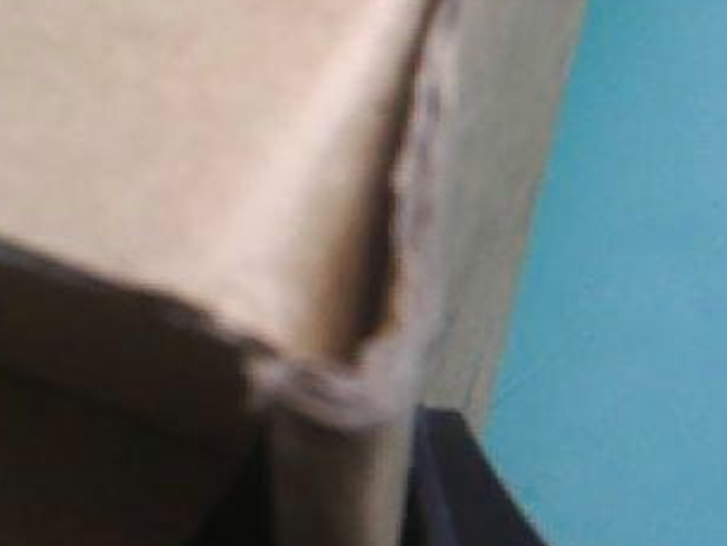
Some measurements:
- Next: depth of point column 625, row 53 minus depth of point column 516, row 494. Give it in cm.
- 8.1 centimetres
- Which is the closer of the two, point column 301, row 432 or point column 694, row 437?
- point column 301, row 432
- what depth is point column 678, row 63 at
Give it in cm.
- 33.1 centimetres
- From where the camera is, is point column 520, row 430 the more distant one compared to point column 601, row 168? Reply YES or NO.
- NO
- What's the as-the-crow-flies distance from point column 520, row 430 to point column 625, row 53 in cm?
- 12.7 centimetres
